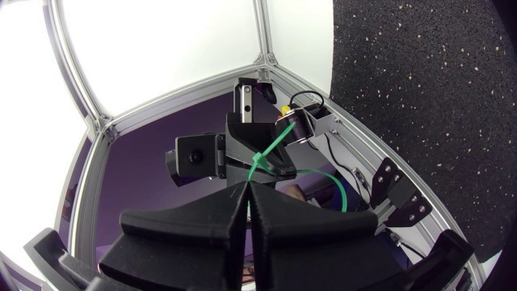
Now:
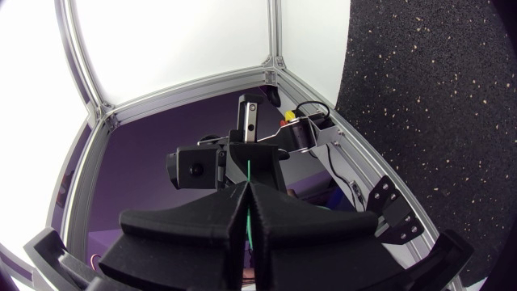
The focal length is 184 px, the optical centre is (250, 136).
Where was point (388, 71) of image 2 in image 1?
[376, 52]
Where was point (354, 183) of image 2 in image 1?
[356, 170]
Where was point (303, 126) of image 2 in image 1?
[299, 117]
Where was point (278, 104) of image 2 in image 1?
[274, 101]
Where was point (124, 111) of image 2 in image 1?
[123, 121]
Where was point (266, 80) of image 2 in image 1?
[259, 78]
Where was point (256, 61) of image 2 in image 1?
[248, 60]
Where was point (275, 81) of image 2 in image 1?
[269, 78]
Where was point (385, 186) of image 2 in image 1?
[388, 168]
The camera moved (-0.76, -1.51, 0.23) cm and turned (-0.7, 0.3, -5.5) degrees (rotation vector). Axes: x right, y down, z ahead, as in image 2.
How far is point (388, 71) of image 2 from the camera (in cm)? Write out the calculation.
Match in image 1: (376, 52)
Lens distortion: too large to triangulate
Estimated depth ≈ 25.6 cm
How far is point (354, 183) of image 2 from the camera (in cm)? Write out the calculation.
Match in image 1: (356, 170)
Lens distortion: too large to triangulate
Estimated depth ≈ 45.4 cm
